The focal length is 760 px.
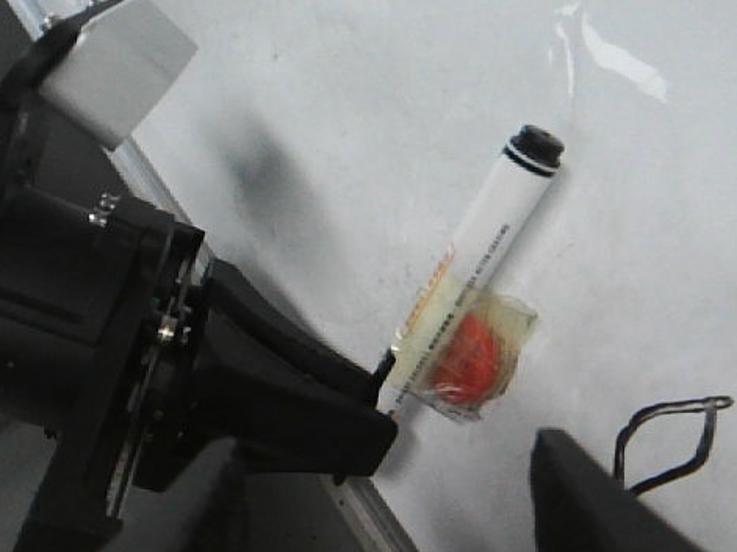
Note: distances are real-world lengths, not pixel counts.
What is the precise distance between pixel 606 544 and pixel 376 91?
227mm

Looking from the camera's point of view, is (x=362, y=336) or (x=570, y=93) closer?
(x=570, y=93)

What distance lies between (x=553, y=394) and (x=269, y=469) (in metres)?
0.089

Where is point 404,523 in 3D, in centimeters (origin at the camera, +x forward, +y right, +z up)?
(27.3, 1.3, -8.8)

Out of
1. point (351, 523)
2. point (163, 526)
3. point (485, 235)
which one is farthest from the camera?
point (351, 523)

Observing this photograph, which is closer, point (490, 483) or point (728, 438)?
point (728, 438)

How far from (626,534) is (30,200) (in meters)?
0.179

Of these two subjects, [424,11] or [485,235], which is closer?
[485,235]

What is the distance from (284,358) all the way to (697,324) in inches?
4.66

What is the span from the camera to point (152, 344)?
20.7cm

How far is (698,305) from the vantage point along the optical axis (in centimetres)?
20.3

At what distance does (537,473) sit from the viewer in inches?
4.26

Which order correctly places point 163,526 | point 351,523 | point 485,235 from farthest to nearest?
point 351,523
point 485,235
point 163,526

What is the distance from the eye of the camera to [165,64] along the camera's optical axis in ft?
0.688

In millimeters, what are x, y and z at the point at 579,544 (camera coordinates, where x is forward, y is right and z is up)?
(89, 25, -31)

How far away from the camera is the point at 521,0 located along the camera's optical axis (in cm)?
23.9

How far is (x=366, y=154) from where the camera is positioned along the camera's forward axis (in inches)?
11.34

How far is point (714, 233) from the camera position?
0.650 feet

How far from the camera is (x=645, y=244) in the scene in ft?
0.693

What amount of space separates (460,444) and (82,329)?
4.95 inches

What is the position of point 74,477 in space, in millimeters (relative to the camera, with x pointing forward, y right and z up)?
(174, -66, -45)

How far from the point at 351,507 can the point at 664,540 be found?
0.217 metres

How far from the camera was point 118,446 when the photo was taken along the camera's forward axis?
0.189 m
